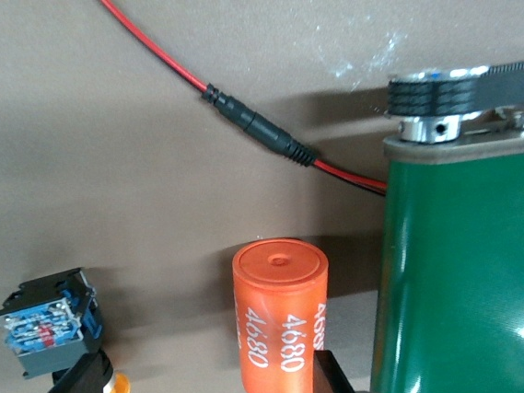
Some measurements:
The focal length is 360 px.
[INFO] measured fingertip distance to the orange cylinder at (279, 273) (cm): 5.1
